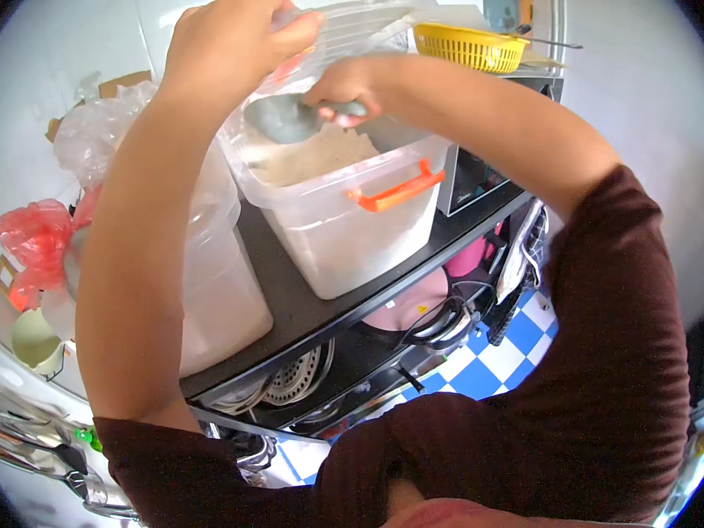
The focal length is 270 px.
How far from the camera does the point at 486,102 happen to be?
0.161 metres

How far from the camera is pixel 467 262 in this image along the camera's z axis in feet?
2.481

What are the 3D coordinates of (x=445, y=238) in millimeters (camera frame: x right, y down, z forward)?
(161, -44, 449)

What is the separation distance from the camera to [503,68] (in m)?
0.267

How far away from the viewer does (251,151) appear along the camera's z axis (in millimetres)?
529

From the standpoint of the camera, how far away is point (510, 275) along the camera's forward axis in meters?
0.769

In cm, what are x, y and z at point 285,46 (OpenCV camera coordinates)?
(-4.2, -14.0, 12.9)

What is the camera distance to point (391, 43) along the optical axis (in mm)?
405

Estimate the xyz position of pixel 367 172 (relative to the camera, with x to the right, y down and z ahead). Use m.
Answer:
(0.014, -0.082, 0.233)

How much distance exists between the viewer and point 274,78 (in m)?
0.351

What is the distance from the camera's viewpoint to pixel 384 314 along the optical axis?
2.171ft

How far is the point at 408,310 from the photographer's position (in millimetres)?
663
